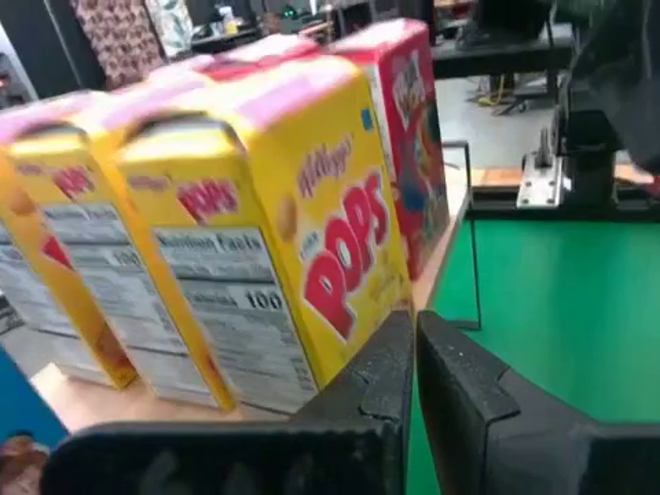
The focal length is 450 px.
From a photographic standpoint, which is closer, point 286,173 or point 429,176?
point 286,173

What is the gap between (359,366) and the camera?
0.244ft

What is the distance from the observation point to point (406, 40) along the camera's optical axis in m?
0.214

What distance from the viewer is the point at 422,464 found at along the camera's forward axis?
0.306m

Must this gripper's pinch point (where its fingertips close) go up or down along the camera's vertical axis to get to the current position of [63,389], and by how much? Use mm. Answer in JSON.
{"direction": "down", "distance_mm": 51}

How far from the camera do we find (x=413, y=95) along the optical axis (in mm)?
224

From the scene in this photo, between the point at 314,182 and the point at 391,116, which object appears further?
the point at 391,116

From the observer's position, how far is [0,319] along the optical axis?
7.905ft

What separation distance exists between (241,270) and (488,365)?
0.258 ft

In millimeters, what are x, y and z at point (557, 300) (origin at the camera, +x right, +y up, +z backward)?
(219, -51, -409)

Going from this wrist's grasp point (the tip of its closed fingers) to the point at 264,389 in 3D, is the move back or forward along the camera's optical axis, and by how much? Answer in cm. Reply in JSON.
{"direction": "forward", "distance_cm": 5.8}

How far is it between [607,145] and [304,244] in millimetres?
489

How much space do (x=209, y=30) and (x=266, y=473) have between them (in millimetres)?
4347

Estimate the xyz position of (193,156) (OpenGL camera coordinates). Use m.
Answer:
(-0.033, 0.022, -0.113)

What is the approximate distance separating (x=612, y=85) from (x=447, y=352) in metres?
0.173

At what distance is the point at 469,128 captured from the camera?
10.876ft

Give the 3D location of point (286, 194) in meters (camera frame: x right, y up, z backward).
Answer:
(-0.011, 0.014, -0.117)

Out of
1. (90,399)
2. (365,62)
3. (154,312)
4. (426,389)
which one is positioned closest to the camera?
(426,389)

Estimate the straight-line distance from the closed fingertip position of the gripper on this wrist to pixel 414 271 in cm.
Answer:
13.1

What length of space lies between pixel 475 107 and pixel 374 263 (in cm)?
395.9

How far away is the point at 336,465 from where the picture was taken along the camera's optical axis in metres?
0.036

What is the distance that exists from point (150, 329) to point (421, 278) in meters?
0.136

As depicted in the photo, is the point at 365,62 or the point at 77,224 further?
the point at 365,62

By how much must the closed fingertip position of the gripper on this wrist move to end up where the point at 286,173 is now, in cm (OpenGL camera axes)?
(-3.1, 3.9, -0.8)

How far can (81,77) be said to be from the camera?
4.863m

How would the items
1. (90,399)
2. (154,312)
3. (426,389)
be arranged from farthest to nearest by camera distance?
(90,399), (154,312), (426,389)

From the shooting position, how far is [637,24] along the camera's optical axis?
0.579 feet
